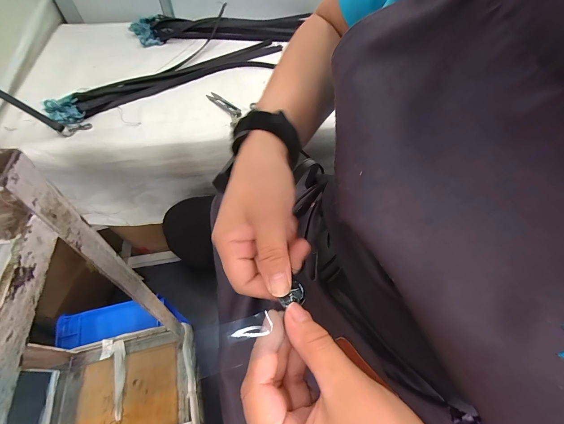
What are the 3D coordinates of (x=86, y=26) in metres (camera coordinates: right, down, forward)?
(-0.561, -0.530, 0.734)

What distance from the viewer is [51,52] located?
0.570 metres

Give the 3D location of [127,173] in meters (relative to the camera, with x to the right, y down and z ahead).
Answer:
(-0.303, -0.076, 0.504)

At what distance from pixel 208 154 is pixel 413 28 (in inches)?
15.65

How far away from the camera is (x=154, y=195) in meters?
0.599

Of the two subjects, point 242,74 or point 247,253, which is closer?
point 247,253

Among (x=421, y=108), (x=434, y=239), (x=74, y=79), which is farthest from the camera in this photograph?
(x=74, y=79)

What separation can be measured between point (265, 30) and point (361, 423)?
0.888 meters

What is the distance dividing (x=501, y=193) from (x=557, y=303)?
0.156 feet

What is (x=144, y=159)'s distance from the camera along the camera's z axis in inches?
18.87

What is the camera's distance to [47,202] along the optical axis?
0.512ft

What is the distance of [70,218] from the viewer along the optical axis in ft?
0.584

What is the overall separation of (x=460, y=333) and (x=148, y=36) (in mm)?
925

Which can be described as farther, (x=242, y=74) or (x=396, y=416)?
(x=242, y=74)

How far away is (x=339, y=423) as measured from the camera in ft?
0.404

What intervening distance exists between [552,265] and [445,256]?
34 mm

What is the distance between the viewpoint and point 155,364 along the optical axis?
20.40 inches

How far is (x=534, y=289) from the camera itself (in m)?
0.098

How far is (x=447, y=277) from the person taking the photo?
0.112 meters

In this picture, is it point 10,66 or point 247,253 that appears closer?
point 247,253

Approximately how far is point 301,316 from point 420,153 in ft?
0.386

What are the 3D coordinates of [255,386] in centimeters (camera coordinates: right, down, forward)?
(-1.4, 9.2, 13.6)

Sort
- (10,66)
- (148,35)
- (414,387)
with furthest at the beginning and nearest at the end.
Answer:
(10,66)
(148,35)
(414,387)
